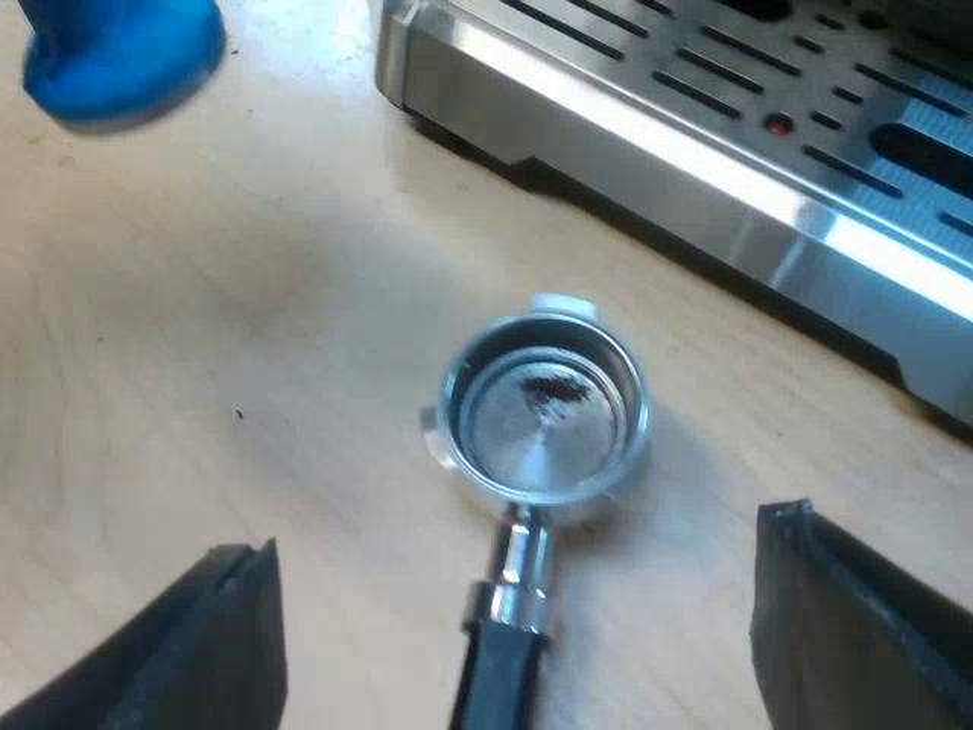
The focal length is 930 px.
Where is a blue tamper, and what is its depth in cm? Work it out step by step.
Pixel: (114, 53)
Opposite edges: (23, 66), (219, 66)
Size in pixels = 219 - 23 = 196 px
True size ≈ 4.8 cm
Distance = focal length · true size / size in pixels = 930 · 4.8 / 196 = 22.8 cm
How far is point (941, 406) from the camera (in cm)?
30.6
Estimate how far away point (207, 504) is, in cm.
31.5
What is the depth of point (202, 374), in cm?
34.2
